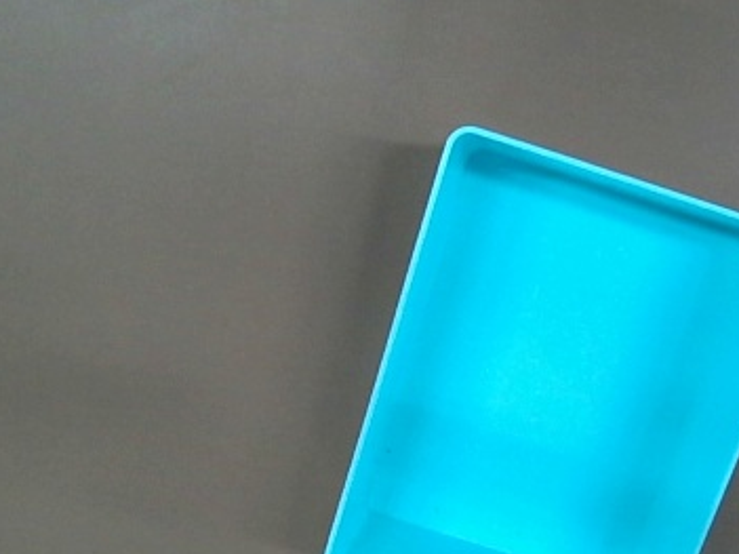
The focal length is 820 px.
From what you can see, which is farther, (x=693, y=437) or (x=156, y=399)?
(x=156, y=399)

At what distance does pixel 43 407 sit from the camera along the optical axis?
0.681 meters

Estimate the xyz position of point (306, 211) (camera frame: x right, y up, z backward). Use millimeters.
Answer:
(-44, 47, -620)

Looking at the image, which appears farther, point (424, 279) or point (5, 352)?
point (5, 352)

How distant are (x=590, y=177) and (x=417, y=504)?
28.8 centimetres

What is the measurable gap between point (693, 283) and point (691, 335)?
0.040m

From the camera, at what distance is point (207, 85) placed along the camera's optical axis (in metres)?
0.618

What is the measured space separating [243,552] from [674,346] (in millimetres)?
385

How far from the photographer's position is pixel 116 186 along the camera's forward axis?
0.641 metres

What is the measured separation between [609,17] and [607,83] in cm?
4.4

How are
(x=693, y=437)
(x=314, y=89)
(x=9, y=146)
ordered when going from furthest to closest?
1. (x=9, y=146)
2. (x=314, y=89)
3. (x=693, y=437)

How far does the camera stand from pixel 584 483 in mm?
614

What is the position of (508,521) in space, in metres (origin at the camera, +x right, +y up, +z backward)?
(0.111, -0.195, -0.630)

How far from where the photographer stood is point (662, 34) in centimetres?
55.7

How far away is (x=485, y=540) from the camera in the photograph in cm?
63.6

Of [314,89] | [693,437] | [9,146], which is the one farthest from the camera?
[9,146]

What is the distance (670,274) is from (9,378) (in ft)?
1.704

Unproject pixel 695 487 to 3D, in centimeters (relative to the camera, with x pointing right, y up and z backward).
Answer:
(22.6, -14.6, -53.1)

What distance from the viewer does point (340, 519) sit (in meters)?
0.544

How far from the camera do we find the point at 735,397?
0.512 metres

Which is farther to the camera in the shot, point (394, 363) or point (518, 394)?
point (518, 394)

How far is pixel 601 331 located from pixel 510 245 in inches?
3.70

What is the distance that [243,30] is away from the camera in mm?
607
